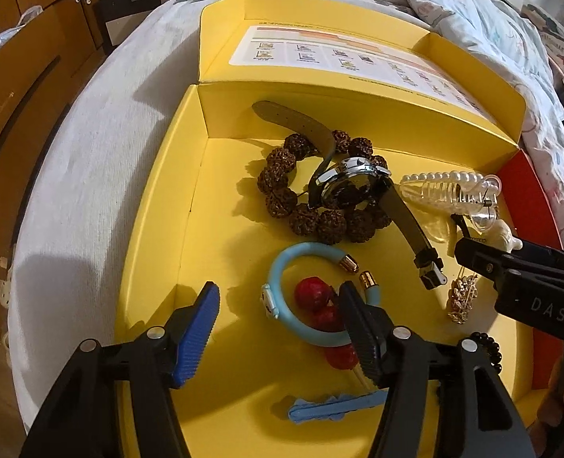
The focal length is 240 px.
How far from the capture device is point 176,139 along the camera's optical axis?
122mm

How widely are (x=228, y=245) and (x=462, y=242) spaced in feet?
0.496

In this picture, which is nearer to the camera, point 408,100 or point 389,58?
point 408,100

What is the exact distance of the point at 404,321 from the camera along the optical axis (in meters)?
0.131

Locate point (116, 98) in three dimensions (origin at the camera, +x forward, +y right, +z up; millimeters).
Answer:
(183, -170, 134)

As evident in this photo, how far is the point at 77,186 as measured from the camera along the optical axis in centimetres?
14.6

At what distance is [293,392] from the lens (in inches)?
4.41

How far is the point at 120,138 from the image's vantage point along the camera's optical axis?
6.33 inches

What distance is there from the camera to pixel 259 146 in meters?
0.183

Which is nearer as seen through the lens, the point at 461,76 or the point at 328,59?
the point at 328,59

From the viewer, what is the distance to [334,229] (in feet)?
0.455

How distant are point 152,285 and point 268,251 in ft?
0.230

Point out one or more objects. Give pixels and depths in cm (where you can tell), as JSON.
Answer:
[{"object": "black-strapped wristwatch", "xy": [353, 184], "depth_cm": 13.5}, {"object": "brown seed-bead bracelet", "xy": [278, 180]}, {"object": "blue hair clip", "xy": [333, 406], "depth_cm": 10.1}, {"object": "light-blue silicone bangle", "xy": [285, 283]}]

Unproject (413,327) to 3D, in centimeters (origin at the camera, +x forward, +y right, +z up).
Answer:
(12.9, 8.2, -6.2)

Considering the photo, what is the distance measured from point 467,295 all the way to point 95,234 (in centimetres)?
26.1

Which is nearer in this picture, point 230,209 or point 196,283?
point 196,283

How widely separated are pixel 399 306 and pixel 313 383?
70mm

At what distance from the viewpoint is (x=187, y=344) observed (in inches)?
2.84
